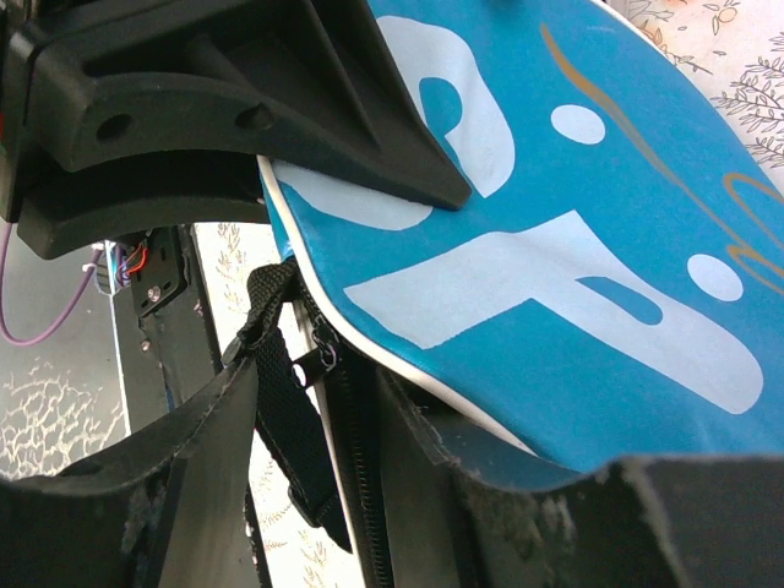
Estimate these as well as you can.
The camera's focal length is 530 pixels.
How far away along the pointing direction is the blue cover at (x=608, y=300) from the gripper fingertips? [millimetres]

About 11 millimetres, forward only.

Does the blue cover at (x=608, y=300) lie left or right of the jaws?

Right for the blue cover at (x=608, y=300).

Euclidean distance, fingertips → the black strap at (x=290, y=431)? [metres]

Around 0.019 metres to the black strap at (x=290, y=431).

